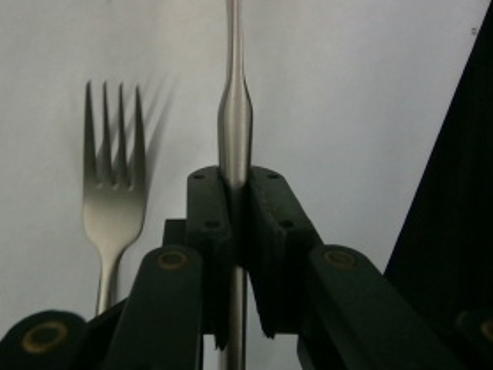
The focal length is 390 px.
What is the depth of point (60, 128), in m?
0.147
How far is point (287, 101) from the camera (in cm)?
15.4
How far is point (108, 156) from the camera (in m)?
0.148
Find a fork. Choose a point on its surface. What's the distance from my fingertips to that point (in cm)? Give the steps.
Where the fingertips would meet: pixel (234, 197), depth ≈ 11.4 cm
Fork: pixel (113, 199), depth ≈ 14.8 cm
Ahead = object depth - fingertip depth = 14.8 - 11.4 = 3.4 cm
Right of the fingertips ≈ -4.3 cm
Down from the fingertips ≈ 0.3 cm
Distance = sqrt(ahead^2 + right^2 + down^2) = sqrt(3.4^2 + (-4.3)^2 + 0.3^2) = 5.5 cm
